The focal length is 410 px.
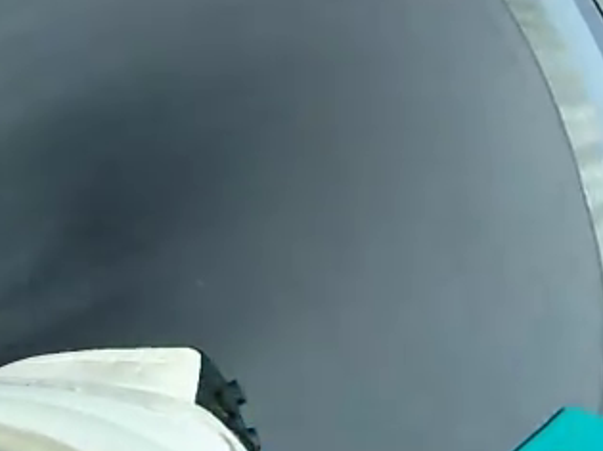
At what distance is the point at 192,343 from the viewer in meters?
0.25

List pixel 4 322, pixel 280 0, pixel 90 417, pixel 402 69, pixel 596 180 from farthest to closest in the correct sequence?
pixel 596 180
pixel 402 69
pixel 280 0
pixel 4 322
pixel 90 417

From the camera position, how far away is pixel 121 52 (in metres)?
0.26

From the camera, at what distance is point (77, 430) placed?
0.06 metres

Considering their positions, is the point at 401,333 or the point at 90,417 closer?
the point at 90,417

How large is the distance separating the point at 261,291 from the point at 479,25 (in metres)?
0.39

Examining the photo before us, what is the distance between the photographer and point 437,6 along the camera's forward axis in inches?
14.75

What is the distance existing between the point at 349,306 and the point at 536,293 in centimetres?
21.9

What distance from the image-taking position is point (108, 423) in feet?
0.21

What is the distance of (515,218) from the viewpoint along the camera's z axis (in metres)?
0.36

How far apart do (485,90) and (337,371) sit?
1.031ft

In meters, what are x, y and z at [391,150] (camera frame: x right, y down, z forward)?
(0.072, -0.063, 0.321)

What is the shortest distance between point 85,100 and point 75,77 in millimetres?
23

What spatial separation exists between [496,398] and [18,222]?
1.394 feet

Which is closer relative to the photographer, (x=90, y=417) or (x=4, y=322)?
(x=90, y=417)

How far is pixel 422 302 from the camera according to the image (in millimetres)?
311

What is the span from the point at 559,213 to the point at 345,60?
0.28 m

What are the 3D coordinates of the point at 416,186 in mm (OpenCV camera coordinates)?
(94, -35, 324)

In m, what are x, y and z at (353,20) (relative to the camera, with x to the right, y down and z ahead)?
(0.048, -0.189, 0.332)

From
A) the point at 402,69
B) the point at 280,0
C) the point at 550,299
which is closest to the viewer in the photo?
the point at 280,0

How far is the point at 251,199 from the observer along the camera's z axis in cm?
27.7

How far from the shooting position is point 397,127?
0.33 meters

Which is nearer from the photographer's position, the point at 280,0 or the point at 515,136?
the point at 280,0
